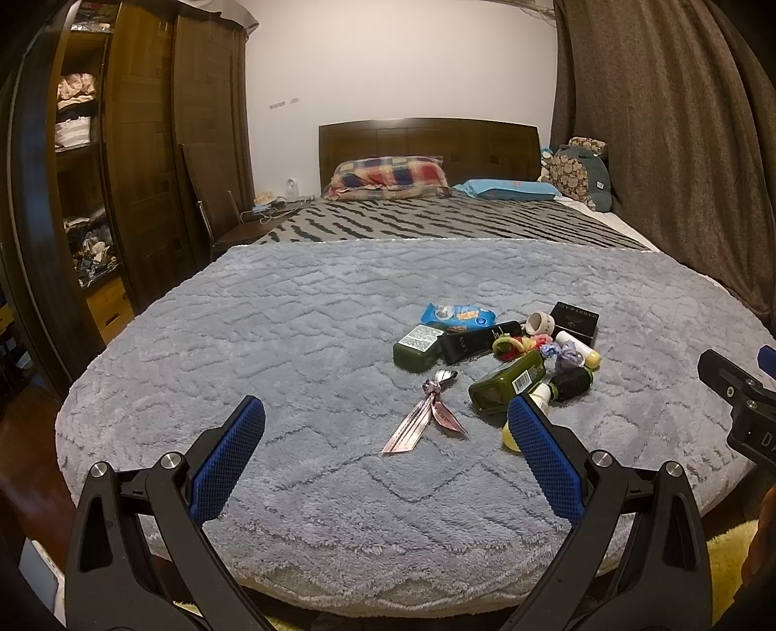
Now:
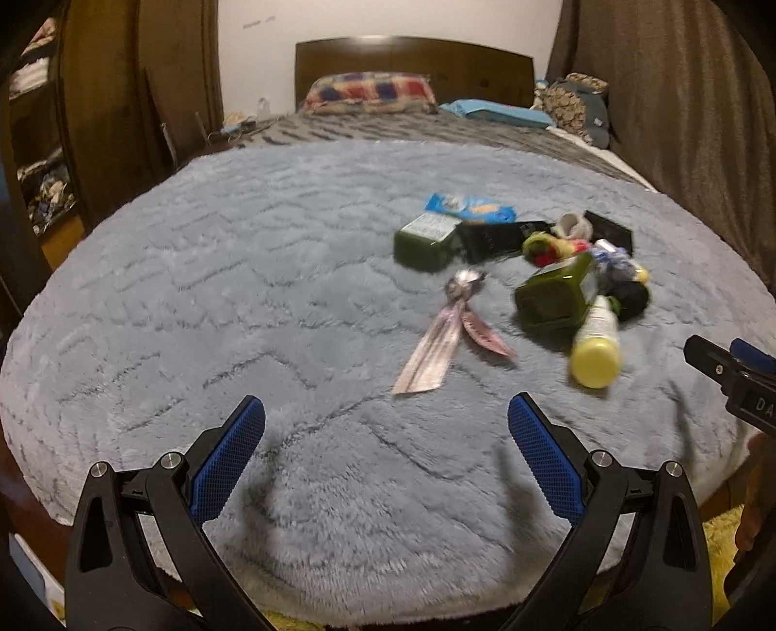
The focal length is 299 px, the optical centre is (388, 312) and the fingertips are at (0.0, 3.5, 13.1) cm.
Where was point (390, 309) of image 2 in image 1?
[387, 401]
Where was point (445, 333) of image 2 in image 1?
[419, 417]
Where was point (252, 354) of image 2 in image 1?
[298, 426]
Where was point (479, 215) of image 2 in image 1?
[463, 321]
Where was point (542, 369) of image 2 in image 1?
[485, 440]
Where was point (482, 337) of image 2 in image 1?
[444, 419]
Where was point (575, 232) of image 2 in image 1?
[540, 328]
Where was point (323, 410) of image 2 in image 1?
[340, 460]
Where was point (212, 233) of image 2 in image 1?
[259, 332]
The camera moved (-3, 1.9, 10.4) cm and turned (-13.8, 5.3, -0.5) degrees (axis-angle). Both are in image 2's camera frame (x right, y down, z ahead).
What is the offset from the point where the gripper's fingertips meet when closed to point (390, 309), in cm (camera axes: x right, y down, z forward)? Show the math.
Match in image 1: (387, 401)
Lens distortion: small
Without the rotation = (387, 401) rotated by (13.8, -5.3, 0.5) degrees = (359, 327)
Parallax in x = 359 - 390 = -31 px
Pixels from centre = 359 - 388 = -29 px
Depth = (focal length · move right - pixels from centre · move ahead) / parallax = (299 · (-3) - (-29) · 10.4) / (-31) = (-897 - (-301.6)) / (-31) = -595.4 / (-31) = 19.2 cm
Right of the camera = (x - centre x) · depth / focal length = (390 - 388) · 19.2 / 299 = 0.1 cm
Down from the camera = (y - centre y) · depth / focal length = (309 - 312) · 19.2 / 299 = -0.2 cm
Offset = (right, down, depth) - fingertips = (0.1, -0.2, 19.2) - (0.0, 3.5, 13.1) = (0.1, -3.7, 6.1) cm
Between the fingers? no
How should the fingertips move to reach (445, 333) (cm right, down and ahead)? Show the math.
Match in image 1: (419, 417)
Lens distortion: small
Without the rotation = (419, 417) rotated by (13.8, -5.3, 0.5) degrees = (390, 341)
Parallax in x = 390 - 445 = -55 px
Pixels from centre = 390 - 388 = 2 px
Depth = (focal length · move right - pixels from centre · move ahead) / parallax = (299 · (-3) - 2 · 10.4) / (-55) = (-897 - 20.8) / (-55) = -917.8 / (-55) = 16.7 cm
Right of the camera = (x - centre x) · depth / focal length = (445 - 388) · 16.7 / 299 = 3.2 cm
Down from the camera = (y - centre y) · depth / focal length = (333 - 312) · 16.7 / 299 = 1.2 cm
Offset = (right, down, depth) - fingertips = (3.2, 1.2, 16.7) - (0.0, 3.5, 13.1) = (3.2, -2.3, 3.6) cm
Between the fingers? no
